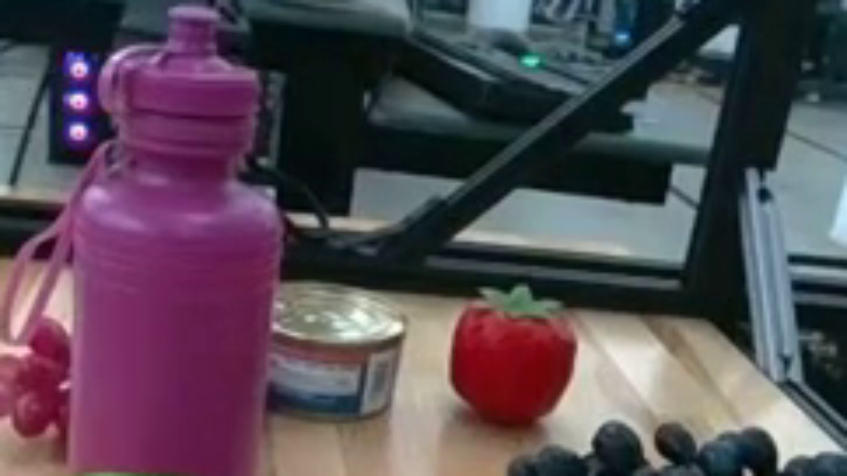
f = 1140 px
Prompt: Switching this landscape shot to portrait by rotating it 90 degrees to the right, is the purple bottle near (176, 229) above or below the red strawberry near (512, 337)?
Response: above

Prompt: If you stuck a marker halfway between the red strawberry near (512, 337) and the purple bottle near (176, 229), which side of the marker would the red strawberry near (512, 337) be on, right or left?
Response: right

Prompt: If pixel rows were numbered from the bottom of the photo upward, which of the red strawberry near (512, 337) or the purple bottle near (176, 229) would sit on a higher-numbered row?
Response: the purple bottle

